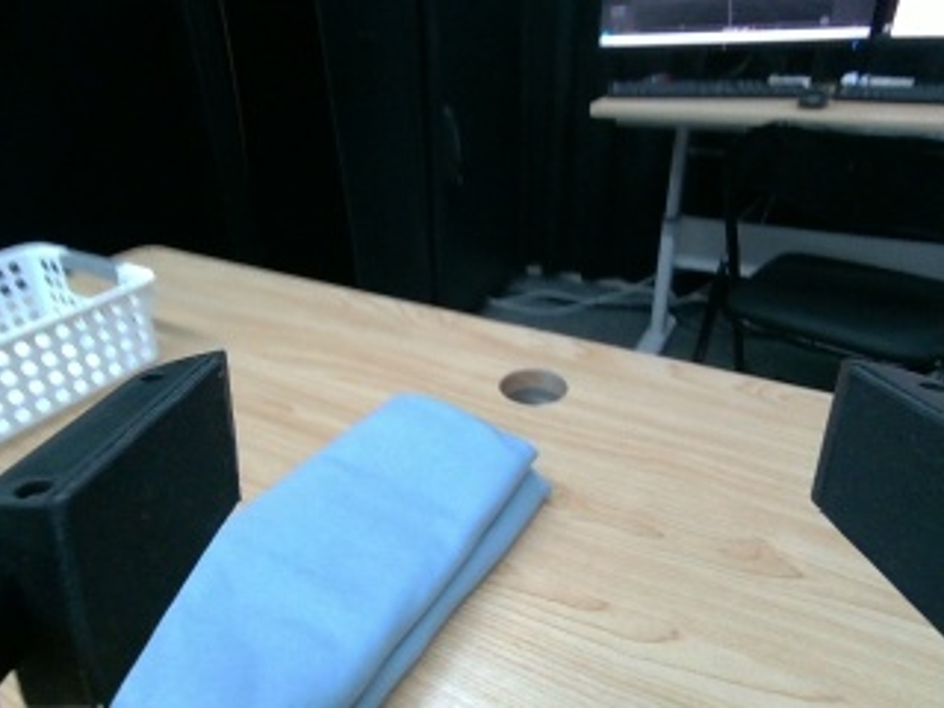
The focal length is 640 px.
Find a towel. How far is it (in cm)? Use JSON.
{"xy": [337, 573], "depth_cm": 27.5}
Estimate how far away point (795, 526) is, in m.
0.341
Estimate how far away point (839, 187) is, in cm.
99.7
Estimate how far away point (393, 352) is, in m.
0.527
